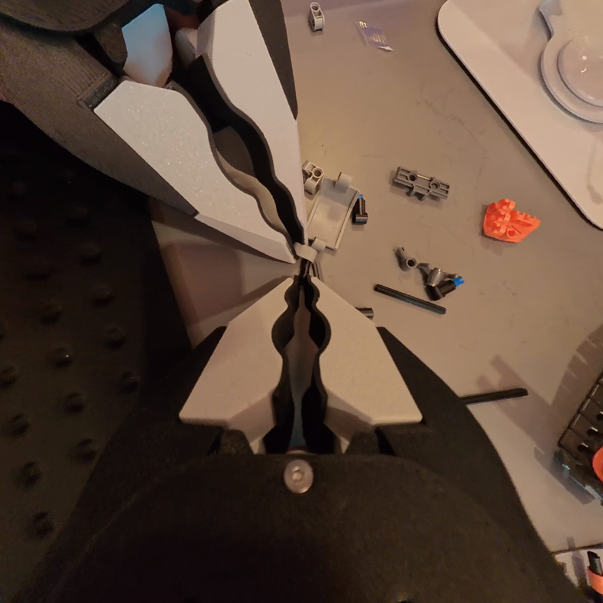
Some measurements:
range offset point (379, 187) behind point (265, 146) ... 65 mm
range offset point (591, 104) behind point (550, 502) ... 44 mm
Euclidean distance point (265, 146) to point (379, 187) ... 96 mm
estimated depth of point (439, 210) ... 175 mm
distance point (591, 104) to point (550, 502) ... 283 mm
camera range to point (338, 54) ... 187 mm
point (359, 54) depth (from camera) ... 189 mm
point (338, 54) → point (359, 54) length ... 17 mm
